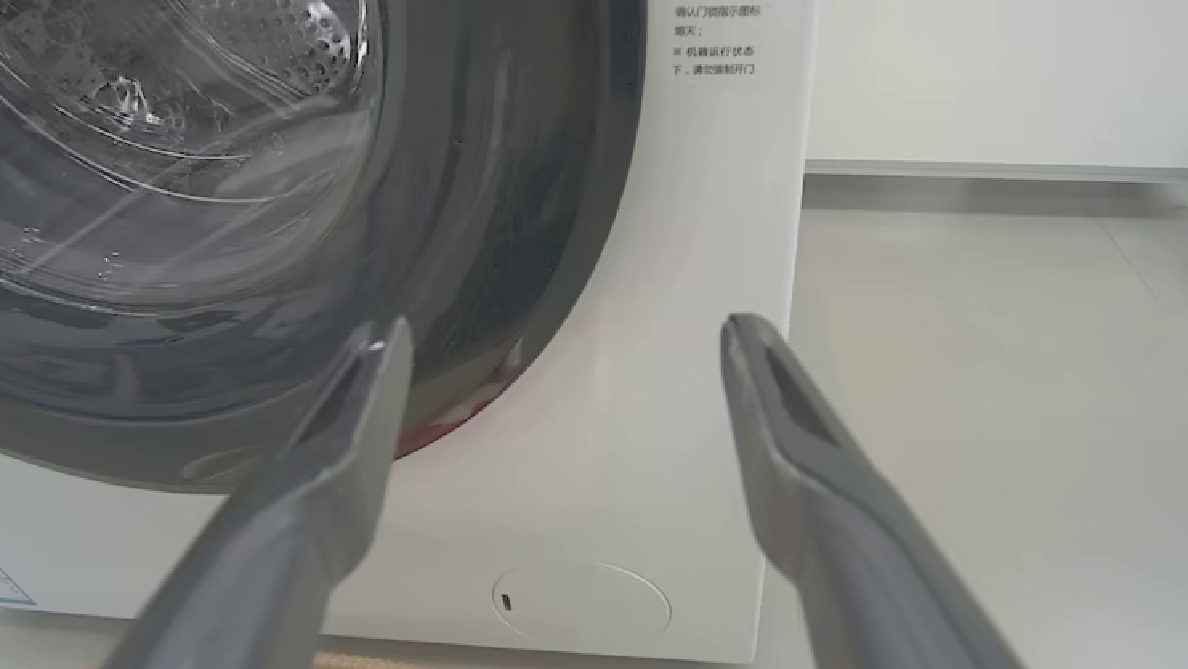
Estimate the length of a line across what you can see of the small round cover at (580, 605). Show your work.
True size ≈ 11.2 cm
Edge pixels: (492, 600), (671, 611)
Apparent size = sqrt((671 - 492)^2 + (611 - 600)^2) = 179 px
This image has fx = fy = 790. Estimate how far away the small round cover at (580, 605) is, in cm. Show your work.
Depth = focal length * true size / apparent size = 790 * 11.2 / 179 = 49.4 cm
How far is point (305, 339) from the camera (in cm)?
37.2
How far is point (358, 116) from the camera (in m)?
0.341
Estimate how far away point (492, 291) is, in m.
0.341
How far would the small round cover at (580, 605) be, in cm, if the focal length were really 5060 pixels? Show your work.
Depth = focal length * true size / apparent size = 5060 * 11.2 / 179 = 316.6 cm
